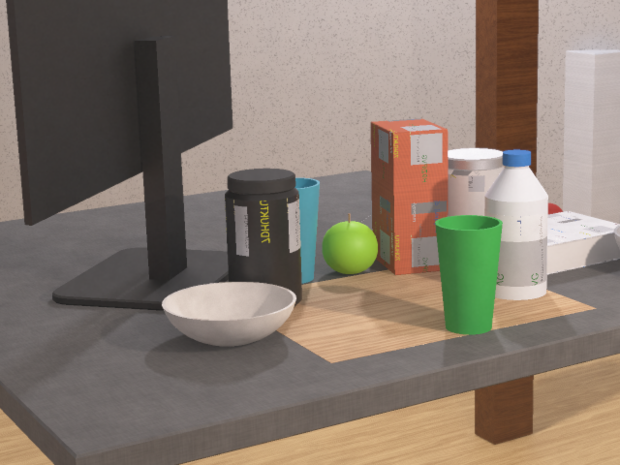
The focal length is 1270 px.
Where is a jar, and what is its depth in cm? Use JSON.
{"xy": [263, 229], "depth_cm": 131.3}
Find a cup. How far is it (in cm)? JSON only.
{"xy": [468, 270], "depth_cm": 123.2}
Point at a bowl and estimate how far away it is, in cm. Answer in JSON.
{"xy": [230, 307], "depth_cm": 131.3}
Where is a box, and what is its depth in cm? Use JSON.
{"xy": [408, 193], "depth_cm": 145.1}
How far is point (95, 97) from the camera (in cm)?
129.9
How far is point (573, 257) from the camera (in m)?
1.474
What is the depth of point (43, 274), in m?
1.519
